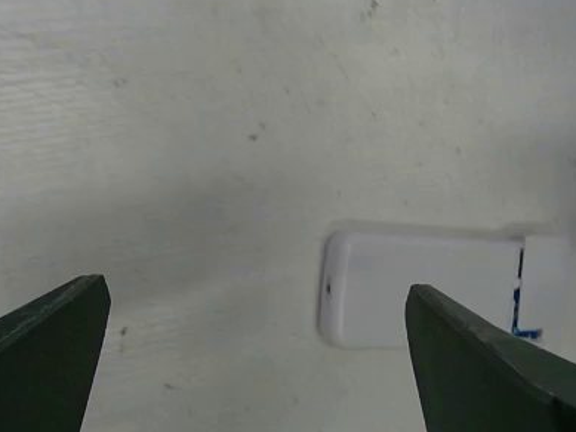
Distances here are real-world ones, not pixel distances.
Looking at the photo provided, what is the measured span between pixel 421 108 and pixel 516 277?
98 millimetres

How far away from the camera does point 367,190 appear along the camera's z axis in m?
0.275

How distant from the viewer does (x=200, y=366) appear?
24.9 cm

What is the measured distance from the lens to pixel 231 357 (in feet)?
0.835

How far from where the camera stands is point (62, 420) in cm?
11.9

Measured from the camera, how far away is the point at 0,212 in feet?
0.702

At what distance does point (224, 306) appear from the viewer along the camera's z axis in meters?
0.251

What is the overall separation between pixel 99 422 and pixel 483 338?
0.183 m

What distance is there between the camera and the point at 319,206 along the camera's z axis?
266mm

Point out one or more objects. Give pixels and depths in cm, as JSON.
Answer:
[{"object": "remote", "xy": [425, 262], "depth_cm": 28.0}]

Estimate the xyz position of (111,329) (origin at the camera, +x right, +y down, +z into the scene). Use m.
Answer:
(-0.071, 0.046, 0.233)

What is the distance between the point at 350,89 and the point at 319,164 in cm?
3.8

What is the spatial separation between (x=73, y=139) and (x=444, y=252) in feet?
0.573

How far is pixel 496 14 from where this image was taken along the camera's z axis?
11.71 inches

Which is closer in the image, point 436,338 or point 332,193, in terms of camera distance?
point 436,338

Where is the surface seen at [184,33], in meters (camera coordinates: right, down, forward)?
(-0.042, -0.074, 0.236)

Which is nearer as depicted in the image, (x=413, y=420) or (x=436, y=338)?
(x=436, y=338)
